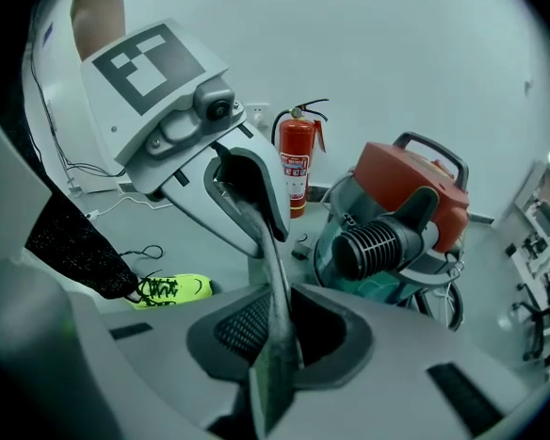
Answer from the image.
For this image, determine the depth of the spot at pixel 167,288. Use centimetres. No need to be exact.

36 centimetres

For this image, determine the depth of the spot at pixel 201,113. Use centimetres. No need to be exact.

8 centimetres

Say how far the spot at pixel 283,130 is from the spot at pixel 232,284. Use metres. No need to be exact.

0.56 metres

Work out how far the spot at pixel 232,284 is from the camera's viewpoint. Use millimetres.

470 millimetres

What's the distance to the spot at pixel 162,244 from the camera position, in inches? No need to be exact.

22 inches

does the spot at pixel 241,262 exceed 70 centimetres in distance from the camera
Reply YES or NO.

NO

